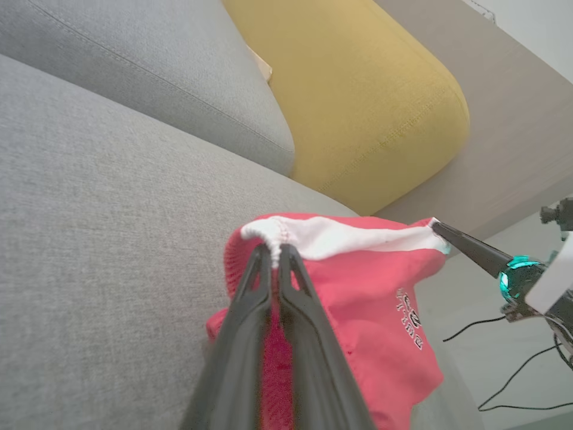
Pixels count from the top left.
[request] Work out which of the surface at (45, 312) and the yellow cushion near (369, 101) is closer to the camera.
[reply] The closer one is the surface at (45, 312).
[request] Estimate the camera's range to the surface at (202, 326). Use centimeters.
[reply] Maybe 14.9 cm.
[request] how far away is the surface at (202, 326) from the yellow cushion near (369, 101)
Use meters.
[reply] Roughly 0.639 m.
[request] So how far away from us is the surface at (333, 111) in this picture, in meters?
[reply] Close to 0.706 m.
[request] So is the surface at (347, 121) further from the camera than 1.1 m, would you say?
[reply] No.
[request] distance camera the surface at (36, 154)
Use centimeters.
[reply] Around 14.1 cm.
